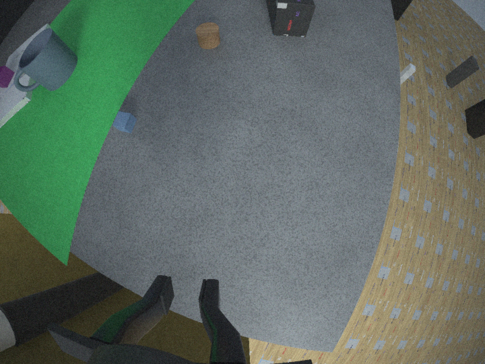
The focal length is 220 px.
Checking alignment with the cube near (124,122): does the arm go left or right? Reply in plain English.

To center on the cube near (124,122), the arm must translate left.

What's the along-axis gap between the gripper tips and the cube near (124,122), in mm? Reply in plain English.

Depth-wise, along the approach, the cube near (124,122) lies in front of the fingers by 100 mm.

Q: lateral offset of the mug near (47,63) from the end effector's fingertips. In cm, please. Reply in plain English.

The left/right gap between the gripper fingers and the mug near (47,63) measures 24.2 cm left.

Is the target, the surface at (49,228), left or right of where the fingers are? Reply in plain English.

The surface at (49,228) is positioned to the gripper's left.

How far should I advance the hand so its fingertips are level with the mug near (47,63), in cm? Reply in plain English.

The mug near (47,63) lies ahead of the gripper tips, along the gripper axis, by 10.4 cm.

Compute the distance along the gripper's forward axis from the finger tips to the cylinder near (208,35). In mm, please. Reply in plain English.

Depth-wise, along the approach, the cylinder near (208,35) lies in front of the fingers by 131 mm.

